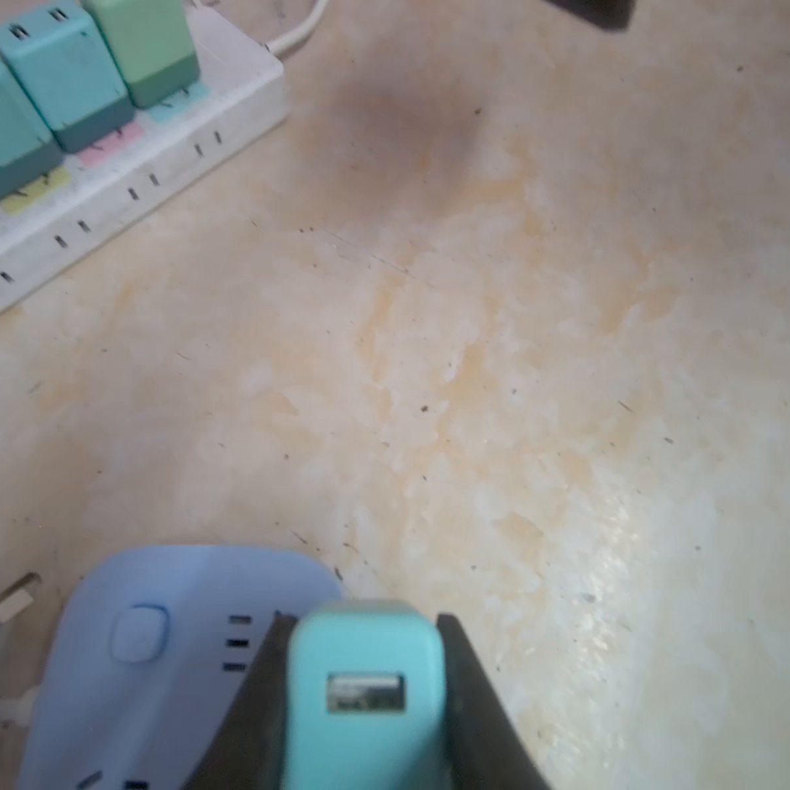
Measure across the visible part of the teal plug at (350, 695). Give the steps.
Actual size ≈ 2.4 cm
Edge pixels: (286, 695), (446, 695)
Size in the image = 446 - 286 = 160 px
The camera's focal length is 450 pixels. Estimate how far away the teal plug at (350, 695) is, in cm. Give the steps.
Depth = focal length · actual size / size in the image = 450 · 2.4 / 160 = 6.8 cm
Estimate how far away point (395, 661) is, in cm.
6.8
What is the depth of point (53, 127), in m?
0.21
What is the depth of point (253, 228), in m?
0.24
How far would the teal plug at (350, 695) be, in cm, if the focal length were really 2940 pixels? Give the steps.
Depth = focal length · actual size / size in the image = 2940 · 2.4 / 160 = 44.1 cm
